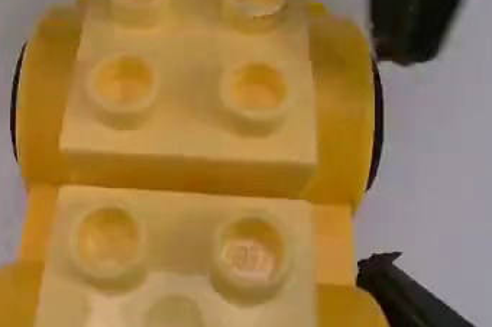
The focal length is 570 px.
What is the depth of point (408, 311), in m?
0.074
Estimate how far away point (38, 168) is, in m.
0.090
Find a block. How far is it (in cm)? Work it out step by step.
Position in the image: (175, 316)
Opposite edges: (38, 308), (314, 308)
Apparent span = 314 − 38 = 276 px
Real span ≈ 3.2 cm
Depth = focal length × real span / apparent span = 570 × 3.2 / 276 = 6.6 cm
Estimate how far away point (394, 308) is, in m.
0.077
